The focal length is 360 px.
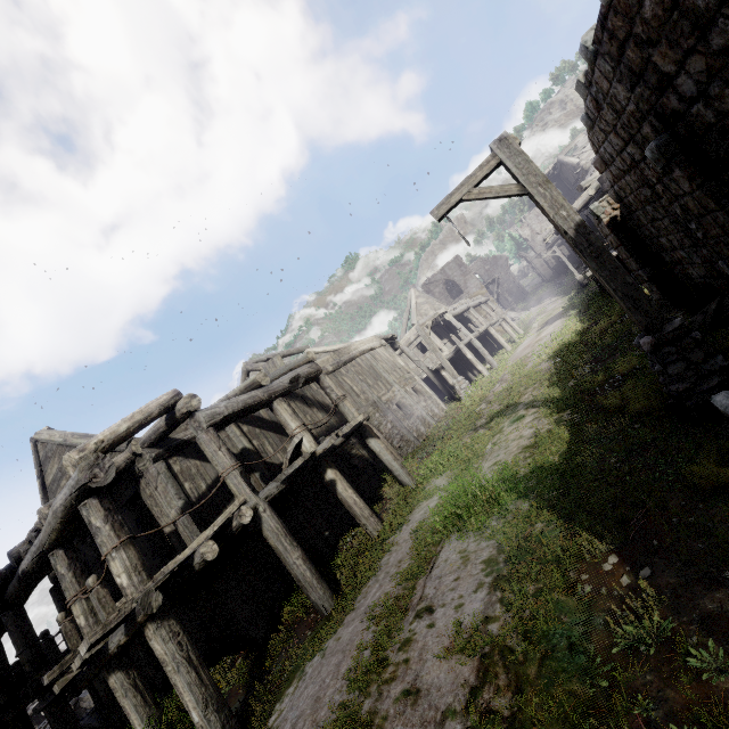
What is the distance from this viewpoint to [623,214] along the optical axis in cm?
977

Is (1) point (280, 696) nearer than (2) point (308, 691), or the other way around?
(2) point (308, 691)

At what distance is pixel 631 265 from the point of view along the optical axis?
10.9m

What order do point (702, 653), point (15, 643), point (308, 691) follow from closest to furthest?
point (702, 653) < point (308, 691) < point (15, 643)

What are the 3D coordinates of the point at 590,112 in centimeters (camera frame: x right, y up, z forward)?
(464, 517, 747)

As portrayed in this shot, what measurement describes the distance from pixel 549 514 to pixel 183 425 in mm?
9135

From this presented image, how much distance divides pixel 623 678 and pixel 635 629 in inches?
15.1

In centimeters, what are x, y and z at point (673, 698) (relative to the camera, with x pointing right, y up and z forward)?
(211, -228, 249)

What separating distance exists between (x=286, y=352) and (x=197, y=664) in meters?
17.8

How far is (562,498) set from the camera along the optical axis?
5211mm

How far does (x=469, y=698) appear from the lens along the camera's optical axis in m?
3.08

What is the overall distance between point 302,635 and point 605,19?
36.5ft

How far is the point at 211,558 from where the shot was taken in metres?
6.05

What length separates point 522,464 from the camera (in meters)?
6.81

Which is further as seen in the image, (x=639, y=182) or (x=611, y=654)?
(x=639, y=182)

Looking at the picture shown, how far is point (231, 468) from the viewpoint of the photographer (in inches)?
299

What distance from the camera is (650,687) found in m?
2.63

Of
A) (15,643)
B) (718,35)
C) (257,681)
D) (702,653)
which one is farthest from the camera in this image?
(15,643)

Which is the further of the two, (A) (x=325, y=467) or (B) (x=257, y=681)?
(A) (x=325, y=467)

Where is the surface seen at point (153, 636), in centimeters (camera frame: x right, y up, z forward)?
(-311, -400, 536)

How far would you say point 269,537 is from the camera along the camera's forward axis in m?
7.26

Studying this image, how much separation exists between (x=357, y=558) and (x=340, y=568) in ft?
1.94

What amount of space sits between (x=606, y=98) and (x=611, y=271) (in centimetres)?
386
